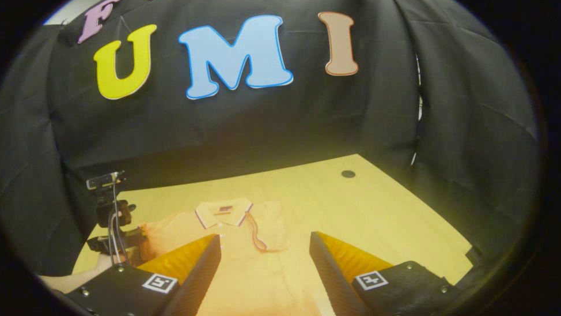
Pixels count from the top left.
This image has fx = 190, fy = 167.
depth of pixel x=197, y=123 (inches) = 21.5
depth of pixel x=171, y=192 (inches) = 22.9
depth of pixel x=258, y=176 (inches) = 26.7
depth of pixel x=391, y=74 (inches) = 22.8
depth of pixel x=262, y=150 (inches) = 25.7
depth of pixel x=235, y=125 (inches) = 22.9
